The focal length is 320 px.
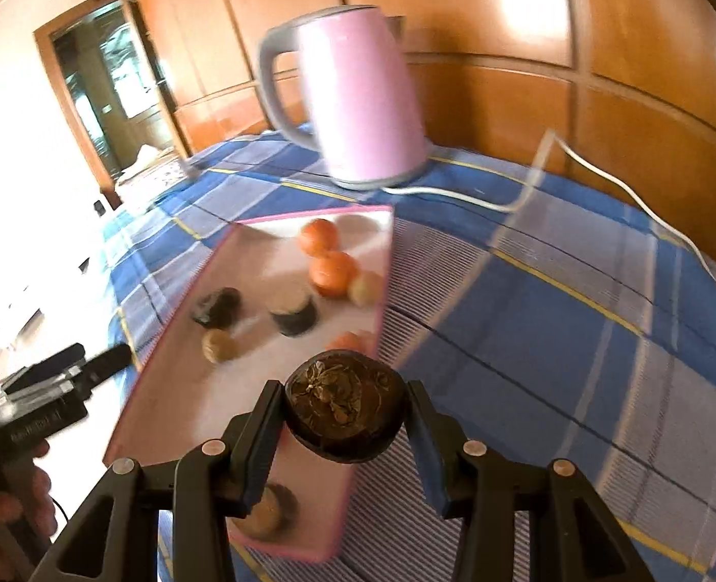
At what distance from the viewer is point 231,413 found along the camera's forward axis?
0.203m

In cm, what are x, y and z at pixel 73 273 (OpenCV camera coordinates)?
(-212.1, -16.4, 162.7)

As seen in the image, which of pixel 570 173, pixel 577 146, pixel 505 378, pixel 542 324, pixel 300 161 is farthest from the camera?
pixel 300 161

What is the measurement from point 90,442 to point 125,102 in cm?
462.9

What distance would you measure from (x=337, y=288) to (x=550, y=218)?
0.824ft

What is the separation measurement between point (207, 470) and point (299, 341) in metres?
0.180

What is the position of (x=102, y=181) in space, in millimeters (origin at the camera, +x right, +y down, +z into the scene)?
(-2015, -905, 1773)

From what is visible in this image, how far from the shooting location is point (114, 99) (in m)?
2.597

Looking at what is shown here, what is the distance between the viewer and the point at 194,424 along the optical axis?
200 mm

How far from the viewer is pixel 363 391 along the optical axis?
0.104m

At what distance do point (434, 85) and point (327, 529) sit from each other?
0.558m

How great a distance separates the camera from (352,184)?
0.394 m

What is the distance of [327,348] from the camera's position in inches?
8.61

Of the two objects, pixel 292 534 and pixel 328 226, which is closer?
pixel 292 534

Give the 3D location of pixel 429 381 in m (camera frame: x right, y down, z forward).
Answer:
(0.048, 0.060, 0.201)

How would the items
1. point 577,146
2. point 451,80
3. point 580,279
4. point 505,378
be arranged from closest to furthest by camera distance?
1. point 505,378
2. point 580,279
3. point 577,146
4. point 451,80

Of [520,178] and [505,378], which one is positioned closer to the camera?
[505,378]

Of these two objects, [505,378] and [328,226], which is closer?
[505,378]

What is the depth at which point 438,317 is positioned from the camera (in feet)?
0.777

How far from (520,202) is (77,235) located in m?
2.671

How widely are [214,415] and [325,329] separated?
110 millimetres

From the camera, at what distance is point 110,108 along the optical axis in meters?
2.601

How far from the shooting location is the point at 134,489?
1.99 inches
